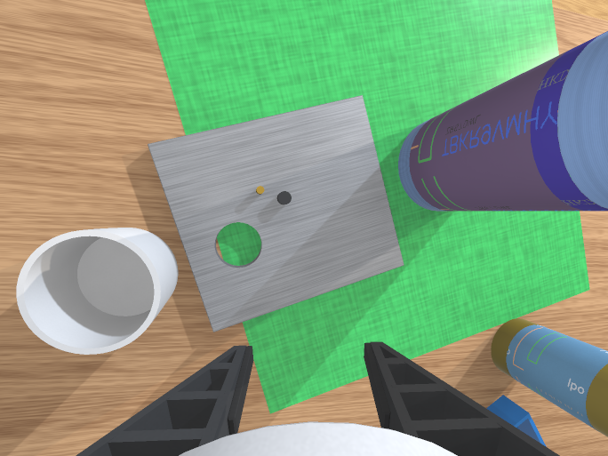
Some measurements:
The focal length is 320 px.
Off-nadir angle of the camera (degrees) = 11°
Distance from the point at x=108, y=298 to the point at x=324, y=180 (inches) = 5 inches
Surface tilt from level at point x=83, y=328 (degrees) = 89°
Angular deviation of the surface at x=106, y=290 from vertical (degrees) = 90°
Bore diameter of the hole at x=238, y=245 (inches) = 1 inch
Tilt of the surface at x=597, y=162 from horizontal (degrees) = 90°
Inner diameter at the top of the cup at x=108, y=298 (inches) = 2 inches
